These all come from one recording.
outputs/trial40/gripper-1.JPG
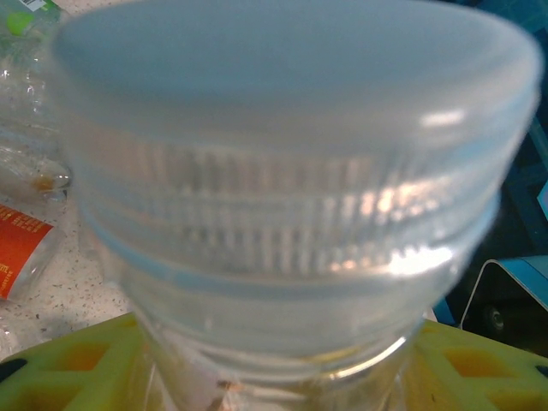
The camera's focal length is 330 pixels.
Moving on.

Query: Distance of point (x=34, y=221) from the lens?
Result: 242 mm
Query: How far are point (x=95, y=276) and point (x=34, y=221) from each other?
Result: 77 mm
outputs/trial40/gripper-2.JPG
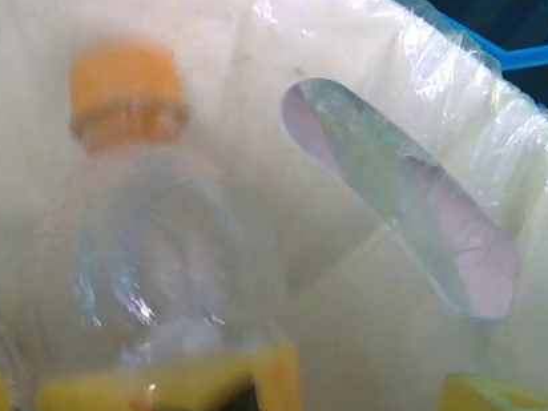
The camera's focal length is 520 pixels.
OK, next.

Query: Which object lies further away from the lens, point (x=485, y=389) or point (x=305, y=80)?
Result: Point (x=305, y=80)
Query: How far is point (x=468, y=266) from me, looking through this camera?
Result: 149 mm
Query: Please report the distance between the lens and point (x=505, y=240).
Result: 139 mm
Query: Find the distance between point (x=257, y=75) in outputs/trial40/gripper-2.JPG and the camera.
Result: 161 mm
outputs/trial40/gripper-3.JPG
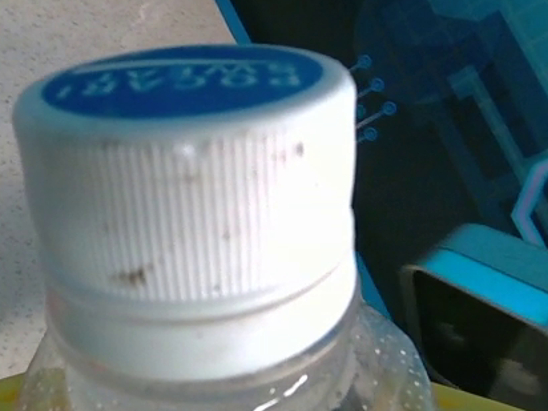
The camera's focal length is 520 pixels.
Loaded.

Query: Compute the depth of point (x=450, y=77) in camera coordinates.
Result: 678 mm
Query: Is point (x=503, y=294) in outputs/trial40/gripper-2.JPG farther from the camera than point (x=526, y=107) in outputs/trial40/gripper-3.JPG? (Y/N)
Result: N
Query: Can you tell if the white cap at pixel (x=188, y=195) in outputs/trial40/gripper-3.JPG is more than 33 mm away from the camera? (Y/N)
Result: Y
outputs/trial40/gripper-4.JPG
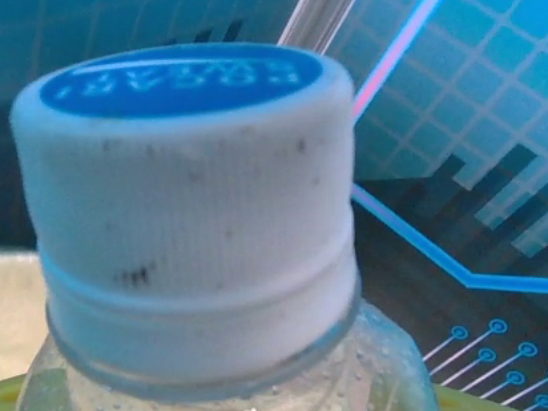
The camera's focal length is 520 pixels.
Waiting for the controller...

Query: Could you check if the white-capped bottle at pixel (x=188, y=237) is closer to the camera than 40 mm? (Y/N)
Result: N
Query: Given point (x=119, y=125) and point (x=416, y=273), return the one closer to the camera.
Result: Point (x=119, y=125)
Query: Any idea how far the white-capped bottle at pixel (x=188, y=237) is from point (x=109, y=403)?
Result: 26 mm
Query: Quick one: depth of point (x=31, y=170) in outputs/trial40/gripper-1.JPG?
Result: 264 mm
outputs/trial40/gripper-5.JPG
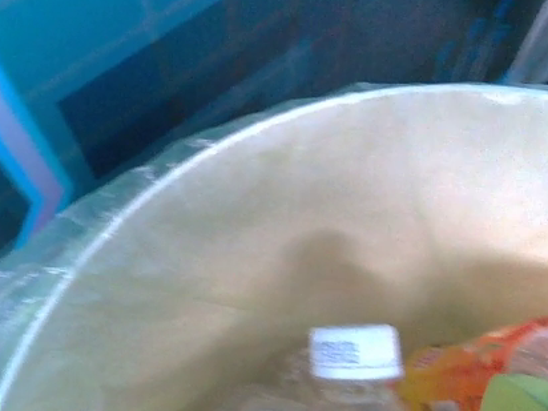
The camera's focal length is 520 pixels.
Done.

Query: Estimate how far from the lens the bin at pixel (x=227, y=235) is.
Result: 198 mm
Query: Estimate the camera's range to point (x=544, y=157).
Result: 193 mm
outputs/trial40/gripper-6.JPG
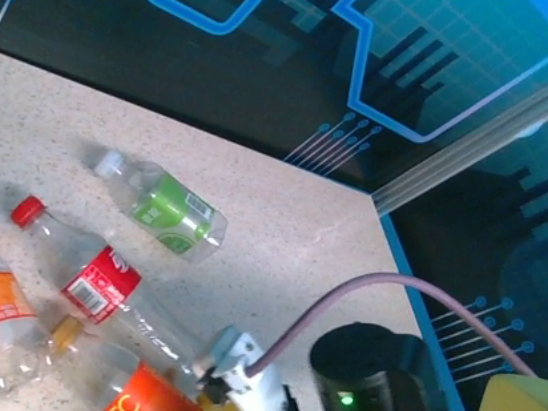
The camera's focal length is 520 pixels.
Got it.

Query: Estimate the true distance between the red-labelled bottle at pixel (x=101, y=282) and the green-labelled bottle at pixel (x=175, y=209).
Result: 138 mm
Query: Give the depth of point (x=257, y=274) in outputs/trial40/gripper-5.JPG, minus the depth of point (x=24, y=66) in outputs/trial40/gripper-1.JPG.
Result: -44 mm
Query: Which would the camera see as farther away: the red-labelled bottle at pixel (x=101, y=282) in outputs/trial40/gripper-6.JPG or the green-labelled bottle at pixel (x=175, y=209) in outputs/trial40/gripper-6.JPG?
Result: The green-labelled bottle
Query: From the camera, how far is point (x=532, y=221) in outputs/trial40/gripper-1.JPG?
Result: 520 mm
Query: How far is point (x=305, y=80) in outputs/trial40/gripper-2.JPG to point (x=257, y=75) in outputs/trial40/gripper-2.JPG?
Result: 15 mm
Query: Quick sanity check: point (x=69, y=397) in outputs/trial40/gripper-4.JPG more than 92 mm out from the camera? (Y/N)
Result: N
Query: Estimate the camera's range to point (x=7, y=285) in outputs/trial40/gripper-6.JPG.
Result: 380 mm
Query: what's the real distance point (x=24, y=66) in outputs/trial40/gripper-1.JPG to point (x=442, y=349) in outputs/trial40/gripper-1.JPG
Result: 349 mm
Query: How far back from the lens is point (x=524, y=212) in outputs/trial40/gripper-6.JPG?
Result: 901 mm
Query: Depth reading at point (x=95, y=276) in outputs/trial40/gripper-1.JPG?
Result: 297 mm
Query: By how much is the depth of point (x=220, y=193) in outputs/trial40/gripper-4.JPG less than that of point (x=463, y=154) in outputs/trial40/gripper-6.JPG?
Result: 911 mm
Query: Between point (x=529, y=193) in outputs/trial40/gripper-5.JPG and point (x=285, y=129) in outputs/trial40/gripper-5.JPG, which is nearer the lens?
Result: Point (x=285, y=129) in outputs/trial40/gripper-5.JPG
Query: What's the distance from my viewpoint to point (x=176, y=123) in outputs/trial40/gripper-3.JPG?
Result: 56 mm
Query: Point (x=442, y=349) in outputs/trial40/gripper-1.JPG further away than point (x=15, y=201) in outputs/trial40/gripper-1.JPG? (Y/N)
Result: N
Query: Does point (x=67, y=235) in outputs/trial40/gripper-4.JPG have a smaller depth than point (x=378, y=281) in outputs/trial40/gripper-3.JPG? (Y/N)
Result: Y
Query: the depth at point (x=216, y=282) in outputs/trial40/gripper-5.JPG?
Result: 212 mm
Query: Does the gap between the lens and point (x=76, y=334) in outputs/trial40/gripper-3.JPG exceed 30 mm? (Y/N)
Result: Y
